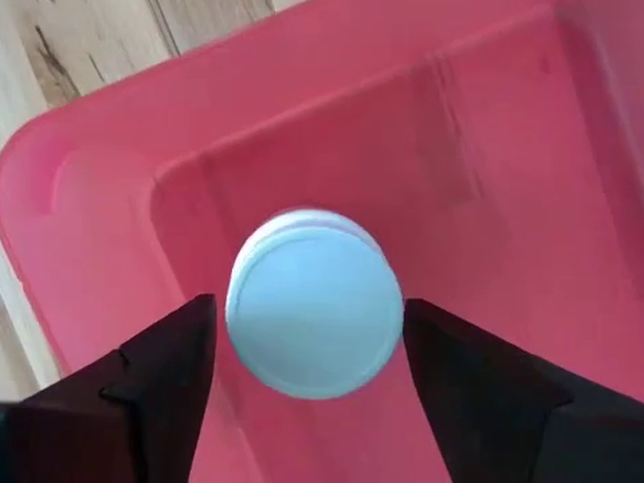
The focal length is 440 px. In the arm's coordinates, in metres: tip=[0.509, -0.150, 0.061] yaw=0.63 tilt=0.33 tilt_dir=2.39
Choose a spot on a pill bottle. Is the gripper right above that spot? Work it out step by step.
Pill bottle: pixel (314, 322)
Going straight down, the gripper lands at: (318, 321)
Gap right in the picture ~ -0.001 m
Gap up in the picture ~ 0.005 m
Picture right, in the arm's axes = (cos(yaw), sin(yaw)) = (cos(0.63), sin(0.63)) = (0.808, 0.589)
Picture up, in the arm's axes = (-sin(yaw), cos(yaw)) = (-0.589, 0.808)
Move = gap right * picture right + gap up * picture up = -0.001 * (0.808, 0.589) + 0.005 * (-0.589, 0.808) = (-0.004, 0.003) m
Goal = tip + move = (0.509, -0.150) + (-0.004, 0.003) = (0.505, -0.147) m
Length of the move = sqrt((-0.004)**2 + 0.003**2) = 0.005 m
Lined up (within 0.02 m)? 0.005 < 0.02, so yes
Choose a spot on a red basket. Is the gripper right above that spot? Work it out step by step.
Red basket: pixel (87, 255)
Going straight down, the gripper lands at: (318, 321)
Gap right in the picture ~ -0.065 m
Gap up in the picture ~ 0.016 m
Picture right, in the arm's axes = (cos(yaw), sin(yaw)) = (cos(0.63), sin(0.63)) = (0.808, 0.589)
Picture up, in the arm's axes = (-sin(yaw), cos(yaw)) = (-0.589, 0.808)
Move = gap right * picture right + gap up * picture up = -0.065 * (0.808, 0.589) + 0.016 * (-0.589, 0.808) = (-0.062, -0.025) m
Goal = tip + move = (0.509, -0.150) + (-0.062, -0.025) = (0.447, -0.175) m
Length of the move = sqrt((-0.062)**2 + (-0.025)**2) = 0.067 m
Lined up (within 0.02 m)? 0.067 >= 0.02, so no
